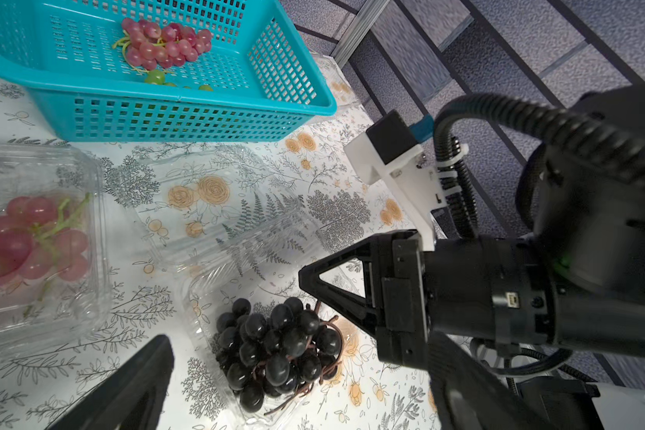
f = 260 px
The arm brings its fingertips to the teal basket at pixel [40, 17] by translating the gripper 12 inches left, 5 inches up and 12 inches forward.
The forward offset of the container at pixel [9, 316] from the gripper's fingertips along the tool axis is 3 inches.
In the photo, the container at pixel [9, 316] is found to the left of the gripper.
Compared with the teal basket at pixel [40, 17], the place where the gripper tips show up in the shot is lower.
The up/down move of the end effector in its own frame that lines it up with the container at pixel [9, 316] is 3 inches down.
